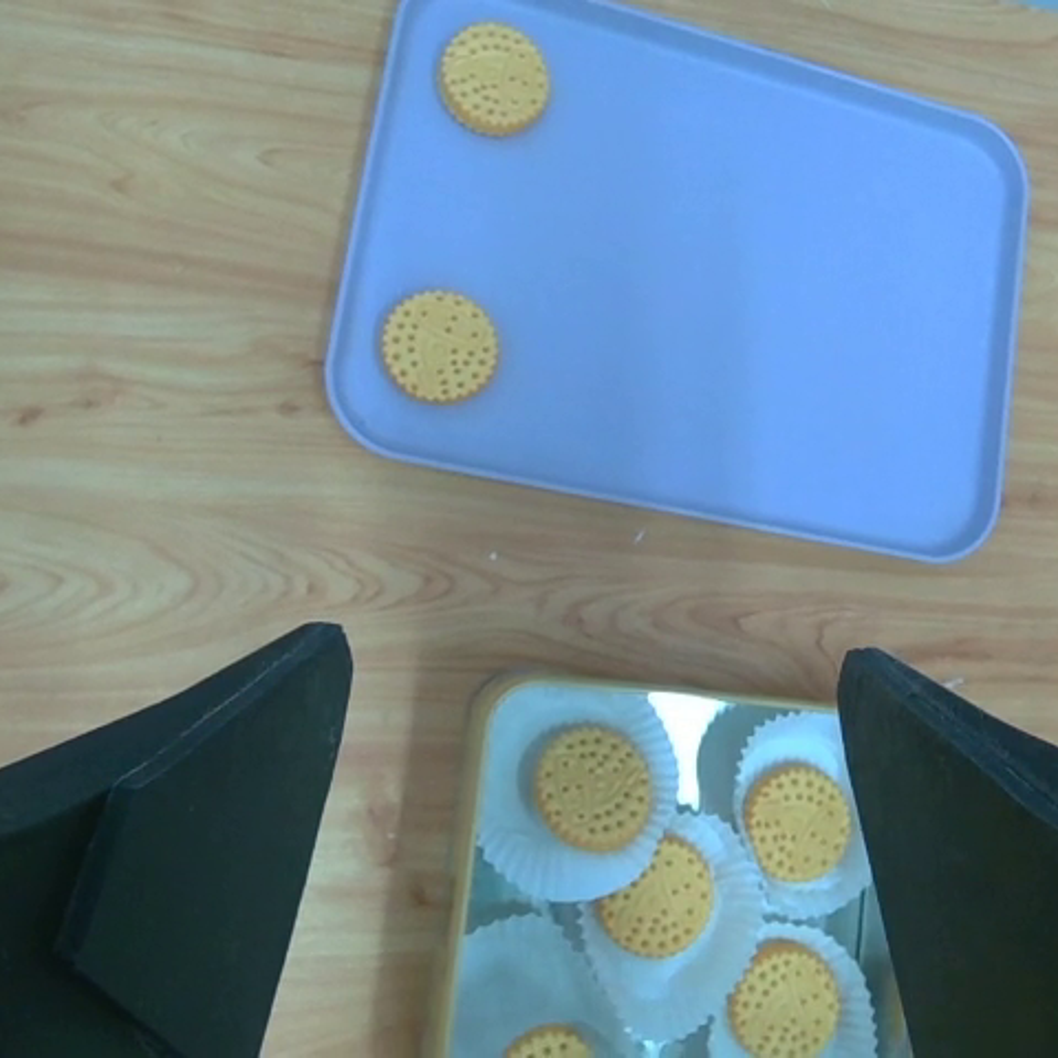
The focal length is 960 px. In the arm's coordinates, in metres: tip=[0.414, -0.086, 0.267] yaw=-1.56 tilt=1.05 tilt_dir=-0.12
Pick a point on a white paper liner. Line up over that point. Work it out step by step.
White paper liner: at (554, 871)
Going straight down, the gripper lands at: (457, 677)
Gap right in the picture ≈ 0.038 m
Gap up in the picture ≈ -0.073 m
Picture right, in the arm's axes = (cos(yaw), sin(yaw)) = (cos(-1.56), sin(-1.56)) = (0.011, -1.000)
Picture up, in the arm's axes = (-sin(yaw), cos(yaw)) = (1.000, 0.011)
Move = gap right × picture right + gap up × picture up = 0.038 × (0.011, -1.000) + (-0.073) × (1.000, 0.011) = (-0.073, -0.039) m
New position = tip + move = (0.414, -0.086) + (-0.073, -0.039) = (0.341, -0.125) m
Length of the move = √((-0.073)² + (-0.039)²) = 0.083 m
Lined up to begin with (within 0.02 m)? 0.083 ≥ 0.02, so no
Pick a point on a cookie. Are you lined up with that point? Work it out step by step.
Cookie: at (594, 787)
Going straight down, the gripper lands at: (457, 677)
Gap right in the picture ≈ 0.055 m
Gap up in the picture ≈ -0.043 m
Picture right, in the arm's axes = (cos(yaw), sin(yaw)) = (cos(-1.56), sin(-1.56)) = (0.011, -1.000)
Picture up, in the arm's axes = (-sin(yaw), cos(yaw)) = (1.000, 0.011)
Move = gap right × picture right + gap up × picture up = 0.055 × (0.011, -1.000) + (-0.043) × (1.000, 0.011) = (-0.042, -0.055) m
New position = tip + move = (0.414, -0.086) + (-0.042, -0.055) = (0.372, -0.141) m
Length of the move = √((-0.042)² + (-0.055)²) = 0.069 m
Lined up (within 0.02 m)? 0.069 ≥ 0.02, so no
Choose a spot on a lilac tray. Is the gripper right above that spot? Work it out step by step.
Lilac tray: at (730, 243)
Going straight down, the gripper lands at: (457, 677)
Gap right in the picture ≈ 0.115 m
Gap up in the picture ≈ 0.199 m
Picture right, in the arm's axes = (cos(yaw), sin(yaw)) = (cos(-1.56), sin(-1.56)) = (0.011, -1.000)
Picture up, in the arm's axes = (-sin(yaw), cos(yaw)) = (1.000, 0.011)
Move = gap right × picture right + gap up × picture up = 0.115 × (0.011, -1.000) + 0.199 × (1.000, 0.011) = (0.200, -0.113) m
New position = tip + move = (0.414, -0.086) + (0.200, -0.113) = (0.614, -0.199) m
Length of the move = √(0.200² + (-0.113)²) = 0.230 m
Lined up (within 0.02 m)? 0.230 ≥ 0.02, so no
